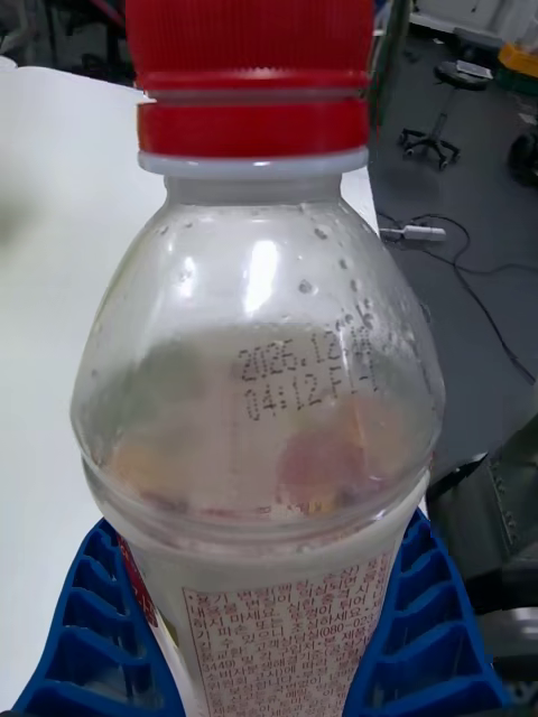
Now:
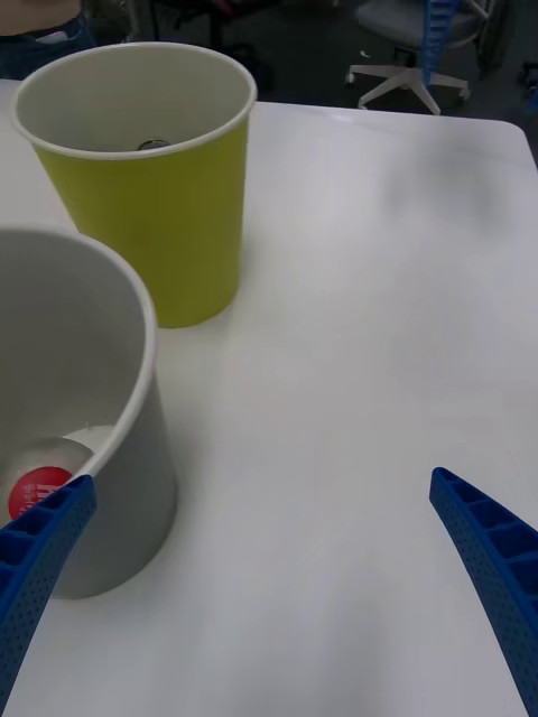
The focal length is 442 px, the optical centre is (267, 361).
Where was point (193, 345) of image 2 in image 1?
out of view
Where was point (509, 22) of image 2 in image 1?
[386, 88]
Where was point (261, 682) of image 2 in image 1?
out of view
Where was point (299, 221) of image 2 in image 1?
[96, 195]
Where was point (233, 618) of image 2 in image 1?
out of view
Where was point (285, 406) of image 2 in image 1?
out of view
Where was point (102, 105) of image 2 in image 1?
out of view
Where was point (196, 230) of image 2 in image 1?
out of view
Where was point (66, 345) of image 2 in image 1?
out of view
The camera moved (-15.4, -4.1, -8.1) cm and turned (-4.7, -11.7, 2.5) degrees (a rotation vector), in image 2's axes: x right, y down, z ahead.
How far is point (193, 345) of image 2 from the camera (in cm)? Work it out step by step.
Match in image 1: out of view, so can't triangulate
Depth by eye: about 50.7 cm
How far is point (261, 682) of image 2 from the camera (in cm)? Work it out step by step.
Match in image 1: out of view, so can't triangulate
Depth by eye: about 32.7 cm
